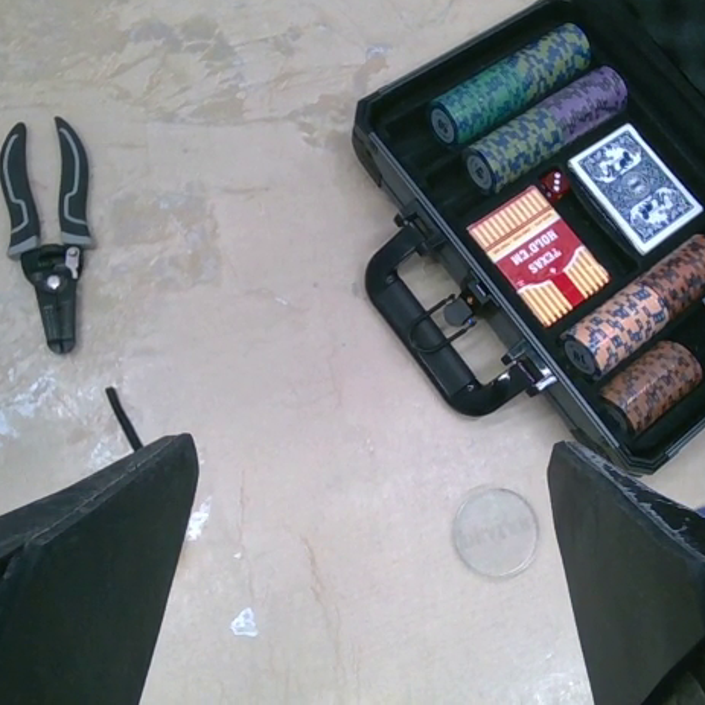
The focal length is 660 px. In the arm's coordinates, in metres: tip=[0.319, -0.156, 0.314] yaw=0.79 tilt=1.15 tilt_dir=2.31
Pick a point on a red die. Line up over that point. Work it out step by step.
Red die: at (555, 186)
Spot straight below the gripper: (339, 518)
Offset right in the picture ≈ 0.154 m
Offset up in the picture ≈ 0.241 m
Picture right, in the arm's axes = (cos(yaw), sin(yaw)) = (cos(0.79), sin(0.79)) = (0.704, 0.710)
Picture up, in the arm's axes = (-sin(yaw), cos(yaw)) = (-0.710, 0.704)
Move = offset right · picture right + offset up · picture up = 0.154 · (0.704, 0.710) + 0.241 · (-0.710, 0.704) = (-0.063, 0.279) m
Target = tip + move = (0.319, -0.156) + (-0.063, 0.279) = (0.256, 0.123) m
Length of the move = √((-0.063)² + 0.279²) = 0.286 m
Lined up before the move (within 0.02 m)? 0.286 ≥ 0.02, so no
